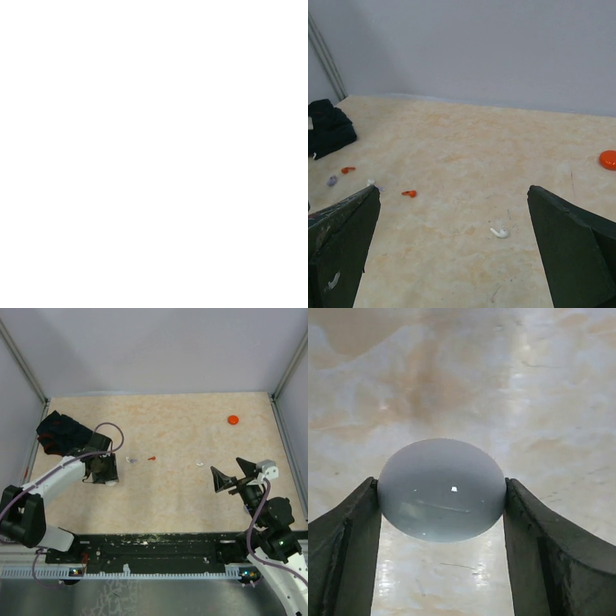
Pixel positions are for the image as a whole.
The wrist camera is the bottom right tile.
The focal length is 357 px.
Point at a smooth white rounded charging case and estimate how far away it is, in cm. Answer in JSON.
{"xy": [441, 489], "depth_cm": 12.5}
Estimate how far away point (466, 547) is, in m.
0.241
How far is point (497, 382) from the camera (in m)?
0.184
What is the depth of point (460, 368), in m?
0.177
